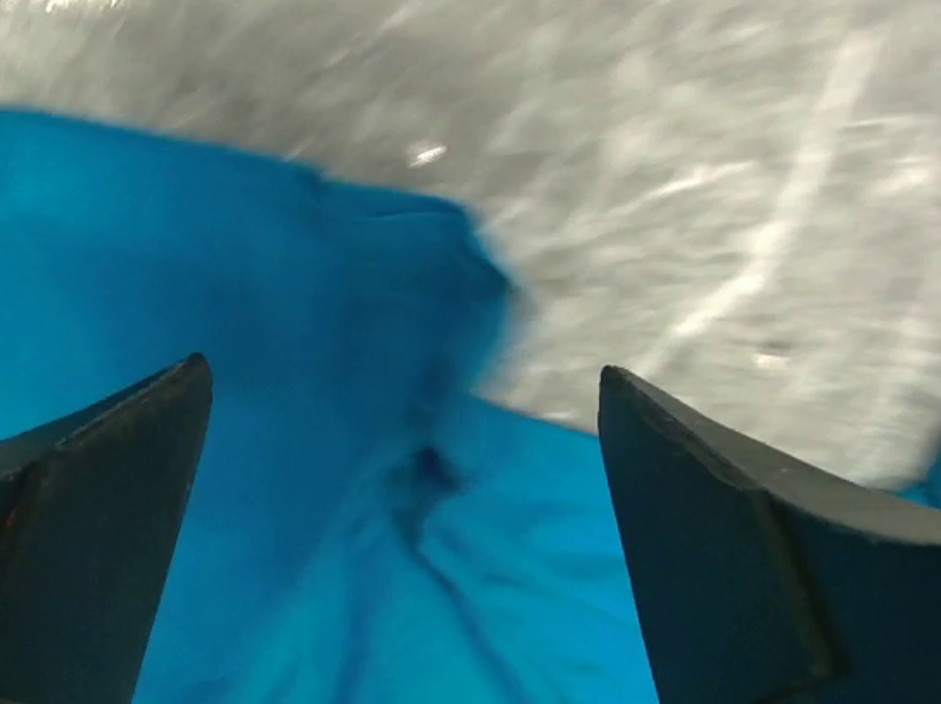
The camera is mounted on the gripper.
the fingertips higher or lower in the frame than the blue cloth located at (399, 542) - higher
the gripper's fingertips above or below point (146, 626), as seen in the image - above
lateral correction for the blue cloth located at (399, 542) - 0.4cm to the left
